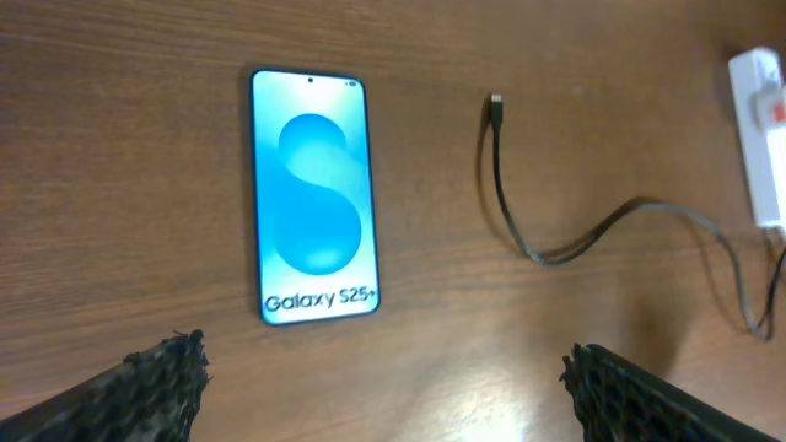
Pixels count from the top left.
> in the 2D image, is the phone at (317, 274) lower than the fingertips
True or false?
False.
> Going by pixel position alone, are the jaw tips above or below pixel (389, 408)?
Above.
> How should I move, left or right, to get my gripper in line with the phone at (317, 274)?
left
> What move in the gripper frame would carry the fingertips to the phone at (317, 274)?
Left by 4.7 centimetres; down by 6.5 centimetres; forward by 13.6 centimetres.
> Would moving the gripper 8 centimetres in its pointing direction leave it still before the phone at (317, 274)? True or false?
True.
